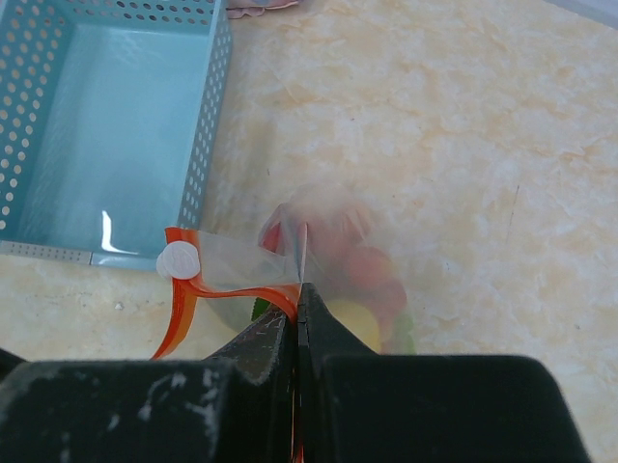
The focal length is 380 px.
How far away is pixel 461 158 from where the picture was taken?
409 millimetres

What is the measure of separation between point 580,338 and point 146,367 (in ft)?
1.477

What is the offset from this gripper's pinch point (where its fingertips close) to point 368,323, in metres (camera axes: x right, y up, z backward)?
(0.062, -0.067, -0.220)

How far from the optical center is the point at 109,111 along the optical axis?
0.422m

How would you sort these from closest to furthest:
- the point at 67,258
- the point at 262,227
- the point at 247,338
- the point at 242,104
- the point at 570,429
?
the point at 570,429
the point at 247,338
the point at 67,258
the point at 262,227
the point at 242,104

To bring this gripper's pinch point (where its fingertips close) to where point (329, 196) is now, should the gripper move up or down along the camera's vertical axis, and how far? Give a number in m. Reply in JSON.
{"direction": "up", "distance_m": 0.061}

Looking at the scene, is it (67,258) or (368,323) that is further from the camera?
(368,323)

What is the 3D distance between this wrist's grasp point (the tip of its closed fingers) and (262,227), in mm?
253

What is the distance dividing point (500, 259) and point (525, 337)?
3.12 inches

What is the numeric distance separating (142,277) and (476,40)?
0.460 metres

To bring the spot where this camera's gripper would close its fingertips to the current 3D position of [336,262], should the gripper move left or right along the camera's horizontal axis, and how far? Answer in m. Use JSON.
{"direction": "right", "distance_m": 0.032}

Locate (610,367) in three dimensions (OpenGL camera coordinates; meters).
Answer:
(0.294, -0.129, -0.365)

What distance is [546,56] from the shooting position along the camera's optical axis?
43.2 centimetres

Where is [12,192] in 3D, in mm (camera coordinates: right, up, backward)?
(-306, 44, -385)

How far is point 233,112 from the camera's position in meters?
0.423

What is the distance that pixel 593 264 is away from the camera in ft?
1.261

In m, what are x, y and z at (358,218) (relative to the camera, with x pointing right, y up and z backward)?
(0.052, 0.017, -0.397)

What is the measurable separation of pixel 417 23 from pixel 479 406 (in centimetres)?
50.2

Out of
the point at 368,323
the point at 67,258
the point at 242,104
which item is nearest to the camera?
the point at 67,258

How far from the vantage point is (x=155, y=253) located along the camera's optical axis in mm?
390

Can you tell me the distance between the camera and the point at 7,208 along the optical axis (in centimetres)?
38.1

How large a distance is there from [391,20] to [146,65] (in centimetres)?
29.1

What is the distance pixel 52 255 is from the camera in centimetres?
30.8

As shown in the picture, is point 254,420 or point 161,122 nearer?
point 254,420

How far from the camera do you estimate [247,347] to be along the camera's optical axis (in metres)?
0.082

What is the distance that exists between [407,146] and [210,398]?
16.25 inches

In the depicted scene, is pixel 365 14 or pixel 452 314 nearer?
pixel 452 314
